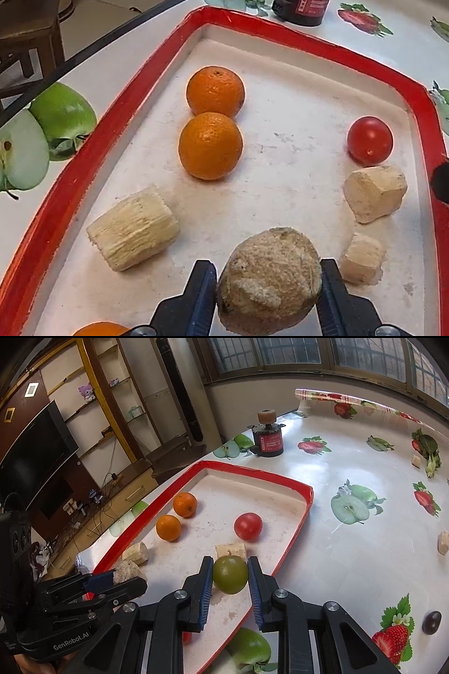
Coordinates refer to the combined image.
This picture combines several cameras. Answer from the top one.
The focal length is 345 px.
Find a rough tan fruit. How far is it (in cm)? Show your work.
Location: (269, 280)
Opposite edges: (218, 303), (319, 262)
Size in pixels = √((319 − 218)² + (303 − 262)²) = 109 px
Actual size ≈ 3.5 cm
Depth = focal length × actual size ÷ size in pixels = 345 × 3.5 ÷ 109 = 11.1 cm
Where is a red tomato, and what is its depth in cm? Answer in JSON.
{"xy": [370, 138], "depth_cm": 20.9}
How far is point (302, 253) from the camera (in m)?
0.111
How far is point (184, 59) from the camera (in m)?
0.246
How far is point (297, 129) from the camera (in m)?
0.231
